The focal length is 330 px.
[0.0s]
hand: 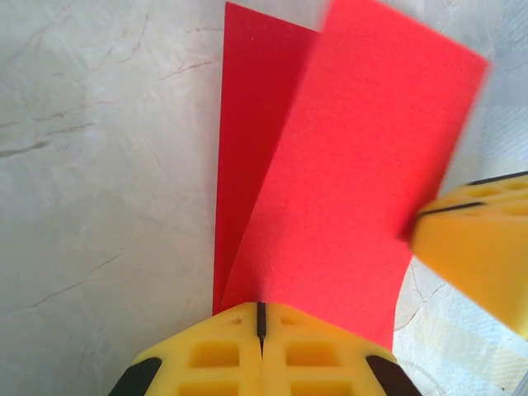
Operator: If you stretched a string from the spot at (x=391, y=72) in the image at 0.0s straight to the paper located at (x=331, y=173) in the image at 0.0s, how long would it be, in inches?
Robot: around 1.6 in
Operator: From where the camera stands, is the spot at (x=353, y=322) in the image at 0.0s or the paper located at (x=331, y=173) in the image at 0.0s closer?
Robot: the paper located at (x=331, y=173) in the image at 0.0s
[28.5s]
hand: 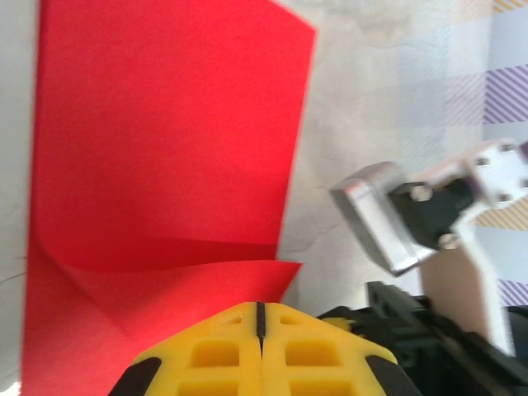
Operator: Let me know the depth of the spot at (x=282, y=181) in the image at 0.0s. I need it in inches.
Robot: around 3.5 in
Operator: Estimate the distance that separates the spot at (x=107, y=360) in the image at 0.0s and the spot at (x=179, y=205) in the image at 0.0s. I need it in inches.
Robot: around 1.5 in
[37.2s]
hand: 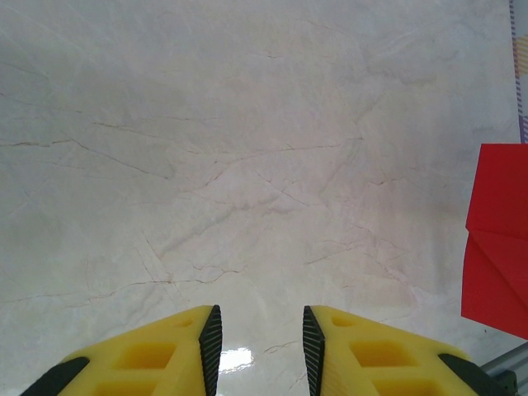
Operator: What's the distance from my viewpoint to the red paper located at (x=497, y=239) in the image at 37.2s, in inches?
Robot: around 12.8 in
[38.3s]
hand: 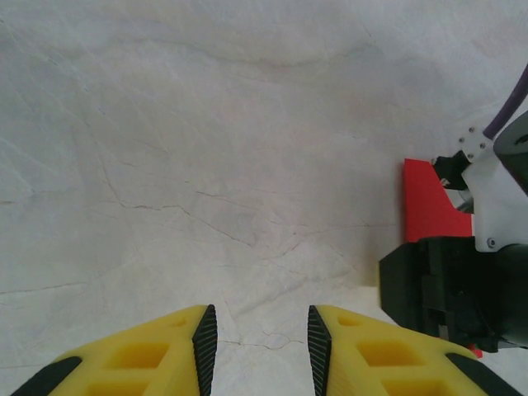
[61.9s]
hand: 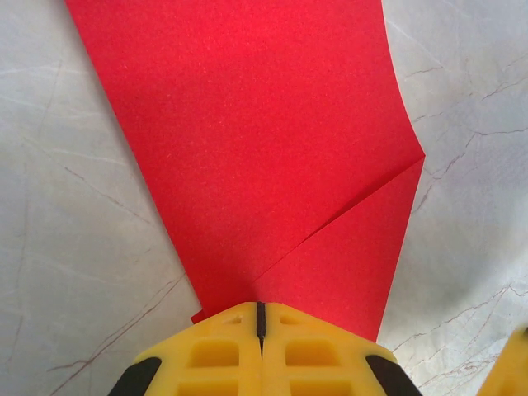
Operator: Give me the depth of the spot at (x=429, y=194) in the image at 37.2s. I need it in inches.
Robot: around 16.0 in
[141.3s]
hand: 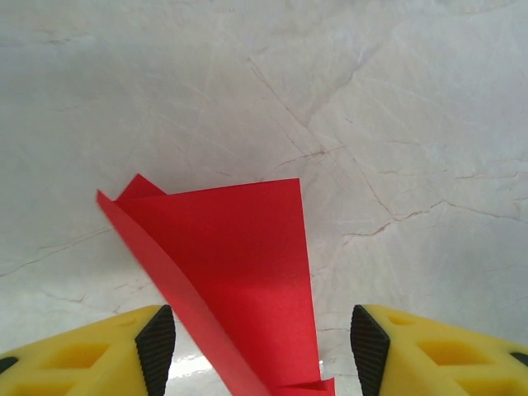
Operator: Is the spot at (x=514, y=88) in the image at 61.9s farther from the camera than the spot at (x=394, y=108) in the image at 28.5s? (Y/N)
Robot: N
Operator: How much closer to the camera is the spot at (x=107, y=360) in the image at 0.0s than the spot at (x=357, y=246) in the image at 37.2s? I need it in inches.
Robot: 9.8 in
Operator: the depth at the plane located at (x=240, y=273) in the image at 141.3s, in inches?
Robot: around 5.8 in
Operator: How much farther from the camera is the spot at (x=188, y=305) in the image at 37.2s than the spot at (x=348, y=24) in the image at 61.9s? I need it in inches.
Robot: 4.3 in
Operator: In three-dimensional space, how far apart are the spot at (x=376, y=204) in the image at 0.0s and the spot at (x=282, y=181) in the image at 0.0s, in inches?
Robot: around 1.9 in
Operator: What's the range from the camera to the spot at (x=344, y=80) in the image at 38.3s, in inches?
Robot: around 11.8 in
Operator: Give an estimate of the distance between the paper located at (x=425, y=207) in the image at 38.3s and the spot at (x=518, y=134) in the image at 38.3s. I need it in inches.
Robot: around 7.5 in
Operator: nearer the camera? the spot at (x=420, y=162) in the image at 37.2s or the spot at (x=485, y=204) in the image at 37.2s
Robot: the spot at (x=485, y=204) in the image at 37.2s
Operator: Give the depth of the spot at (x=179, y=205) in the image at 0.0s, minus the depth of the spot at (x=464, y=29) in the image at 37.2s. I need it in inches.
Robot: -17.2 in
